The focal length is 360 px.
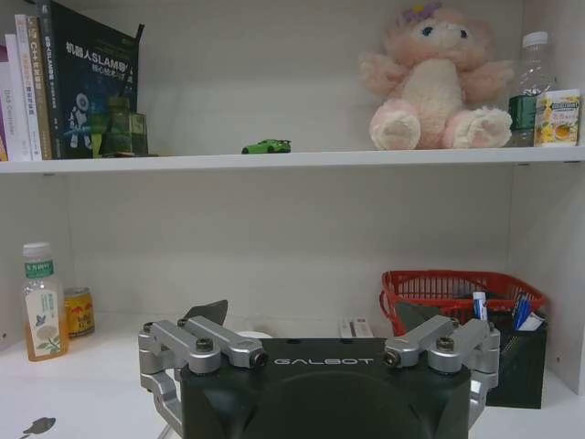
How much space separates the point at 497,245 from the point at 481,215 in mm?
70

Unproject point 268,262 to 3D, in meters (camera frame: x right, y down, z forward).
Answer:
(-0.055, 0.082, 0.783)

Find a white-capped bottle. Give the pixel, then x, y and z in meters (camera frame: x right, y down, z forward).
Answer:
(41,302), at (-0.435, 0.133, 0.616)

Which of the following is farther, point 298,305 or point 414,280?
point 298,305

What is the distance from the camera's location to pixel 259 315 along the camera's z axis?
31.44 inches

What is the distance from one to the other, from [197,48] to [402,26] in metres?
0.406

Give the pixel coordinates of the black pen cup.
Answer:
(515,351)

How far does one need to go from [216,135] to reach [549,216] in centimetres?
63.1

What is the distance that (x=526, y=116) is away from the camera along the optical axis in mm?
551

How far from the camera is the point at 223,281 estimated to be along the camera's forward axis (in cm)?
80.3

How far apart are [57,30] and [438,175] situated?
0.726 meters

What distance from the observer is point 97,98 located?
2.202 ft

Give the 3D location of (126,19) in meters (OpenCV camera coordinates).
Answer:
(-0.351, -0.433, 0.749)

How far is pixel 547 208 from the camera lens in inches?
22.77

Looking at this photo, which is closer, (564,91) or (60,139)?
(564,91)

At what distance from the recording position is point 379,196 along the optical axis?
0.733m

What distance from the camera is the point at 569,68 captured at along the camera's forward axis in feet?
1.711

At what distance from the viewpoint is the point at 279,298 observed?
791 mm

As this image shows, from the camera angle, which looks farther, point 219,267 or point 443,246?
point 219,267
